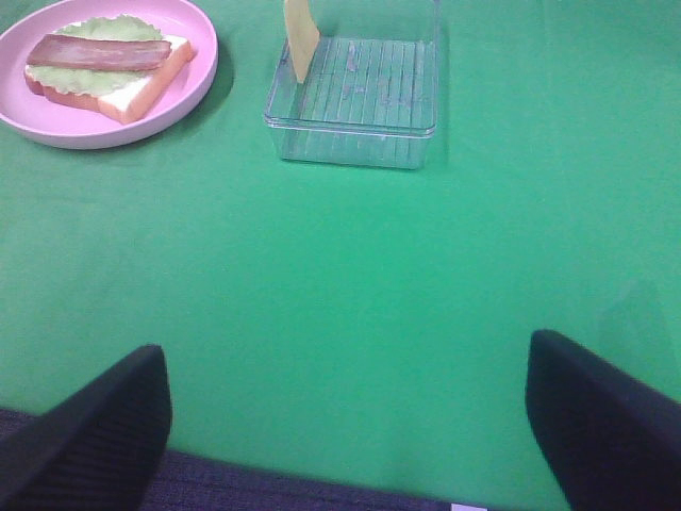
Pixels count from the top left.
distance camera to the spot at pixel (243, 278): 38.3 cm
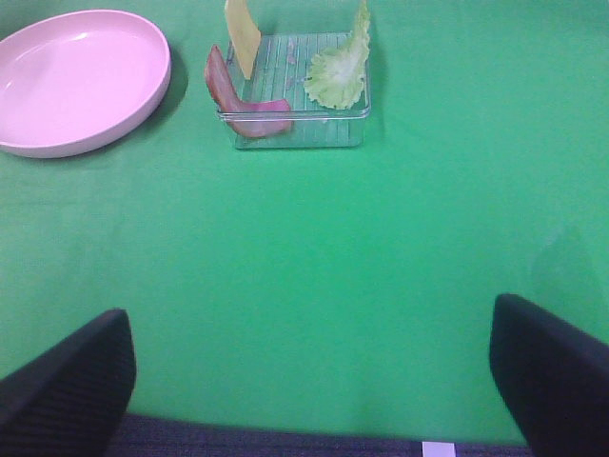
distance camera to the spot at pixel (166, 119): 47.7 cm
